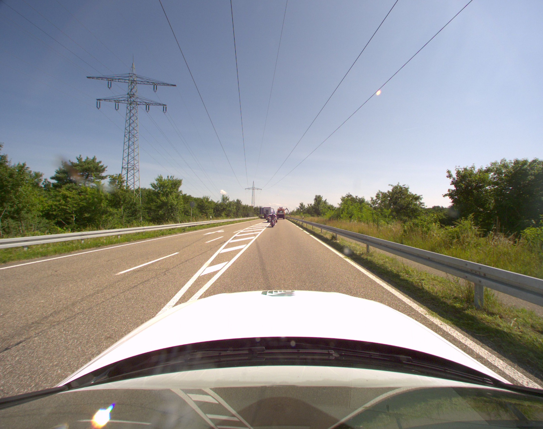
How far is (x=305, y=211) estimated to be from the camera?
7231 cm

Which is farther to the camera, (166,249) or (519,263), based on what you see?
(166,249)

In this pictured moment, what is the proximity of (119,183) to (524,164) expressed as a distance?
30.4 meters

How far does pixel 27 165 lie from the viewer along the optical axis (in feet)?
36.7

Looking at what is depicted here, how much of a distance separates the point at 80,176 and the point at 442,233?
48.4 m

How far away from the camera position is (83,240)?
30.7 feet

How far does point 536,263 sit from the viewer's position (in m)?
4.87

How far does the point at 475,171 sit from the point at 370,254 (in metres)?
17.6

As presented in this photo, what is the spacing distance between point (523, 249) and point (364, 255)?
189 inches

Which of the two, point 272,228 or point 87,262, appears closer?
point 87,262

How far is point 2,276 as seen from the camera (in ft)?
16.8

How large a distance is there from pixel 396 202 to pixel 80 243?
28.8m

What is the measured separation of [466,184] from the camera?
1652 cm

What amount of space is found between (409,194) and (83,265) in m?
32.9

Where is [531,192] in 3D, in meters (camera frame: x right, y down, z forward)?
(15.55, -1.25, 12.34)

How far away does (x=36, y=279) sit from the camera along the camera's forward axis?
4.90 meters

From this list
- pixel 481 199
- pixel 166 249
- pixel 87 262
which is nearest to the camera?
pixel 87 262

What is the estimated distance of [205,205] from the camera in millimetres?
41515

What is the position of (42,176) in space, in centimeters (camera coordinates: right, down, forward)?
(-1931, -298, 1684)

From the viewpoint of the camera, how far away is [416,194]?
23957mm

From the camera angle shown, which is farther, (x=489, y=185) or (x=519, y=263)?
(x=489, y=185)

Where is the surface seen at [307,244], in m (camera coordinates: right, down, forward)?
(1.57, 1.50, 10.05)

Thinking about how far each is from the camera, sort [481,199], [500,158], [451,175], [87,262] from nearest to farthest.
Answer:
[87,262] → [500,158] → [481,199] → [451,175]
